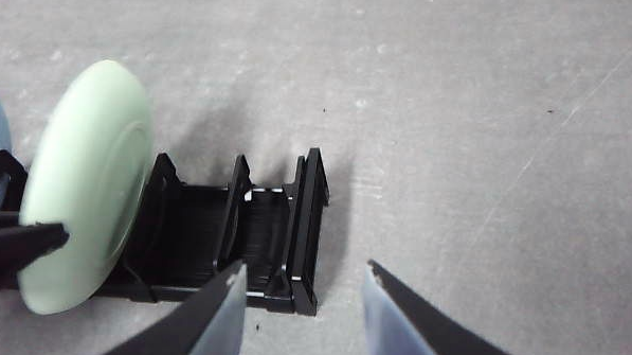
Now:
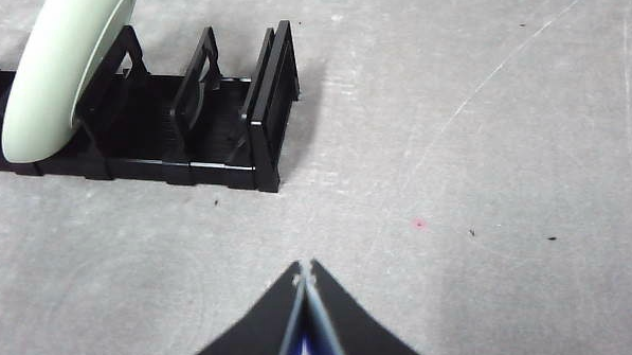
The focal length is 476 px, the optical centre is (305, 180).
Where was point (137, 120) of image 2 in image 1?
[175, 237]
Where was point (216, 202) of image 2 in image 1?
[257, 327]
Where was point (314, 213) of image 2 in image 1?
[353, 340]
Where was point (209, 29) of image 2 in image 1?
[241, 156]
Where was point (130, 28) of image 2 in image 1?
[163, 155]
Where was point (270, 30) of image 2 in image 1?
[301, 158]
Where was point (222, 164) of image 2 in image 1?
[262, 293]
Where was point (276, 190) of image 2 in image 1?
[315, 313]
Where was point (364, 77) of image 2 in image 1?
[392, 177]
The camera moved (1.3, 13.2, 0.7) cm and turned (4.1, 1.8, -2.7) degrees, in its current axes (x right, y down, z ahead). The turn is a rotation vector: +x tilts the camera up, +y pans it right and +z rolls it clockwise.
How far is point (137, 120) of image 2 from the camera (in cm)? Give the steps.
In image 1: (175, 237)
Lens distortion: small
With the camera's turn undone = (175, 237) rotated by (-4.1, -1.8, 2.7) degrees = (154, 266)
Parallax in y = 266 − 120 = 146 px
Pixels from centre = 266 − 180 = 86 px
Depth = (focal length × move down − pixels from centre × move ahead) ÷ parallax = (476 × 13.2 − 86 × 0.7) ÷ 146 = (6283.2 − 60.2) ÷ 146 = 6223 ÷ 146 = 42.6 cm
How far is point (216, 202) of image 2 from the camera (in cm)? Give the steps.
In image 1: (257, 327)
Lens distortion: small
With the camera's turn undone = (257, 327) rotated by (-4.1, -1.8, 2.7) degrees = (233, 363)
Parallax in y = 363 − 202 = 161 px
Pixels from centre = 363 − 180 = 183 px
Depth = (focal length × move down − pixels from centre × move ahead) ÷ parallax = (476 × 13.2 − 183 × 0.7) ÷ 161 = (6283.2 − 128.1) ÷ 161 = 6155.1 ÷ 161 = 38.2 cm
